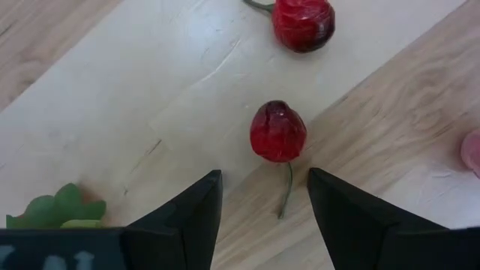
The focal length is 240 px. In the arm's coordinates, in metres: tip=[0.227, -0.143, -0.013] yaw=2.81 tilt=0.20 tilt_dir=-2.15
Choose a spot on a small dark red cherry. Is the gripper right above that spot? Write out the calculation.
Small dark red cherry: pixel (279, 131)
Where the gripper would land: (264, 178)
Error right in the picture ≈ 0.003 m
Error up in the picture ≈ 0.024 m
Picture right, in the arm's axes = (cos(yaw), sin(yaw)) = (cos(2.81), sin(2.81)) = (-0.946, 0.326)
Picture up, in the arm's axes = (-sin(yaw), cos(yaw)) = (-0.326, -0.946)
Move = error right · picture right + error up · picture up = 0.003 · (-0.946, 0.326) + 0.024 · (-0.326, -0.946) = (-0.011, -0.022) m
Goal = tip + move = (0.227, -0.143) + (-0.011, -0.022) = (0.216, -0.165) m
Length of the move = √((-0.011)² + (-0.022)²) = 0.025 m
Lined up (within 0.02 m)? 0.025 ≥ 0.02, so no
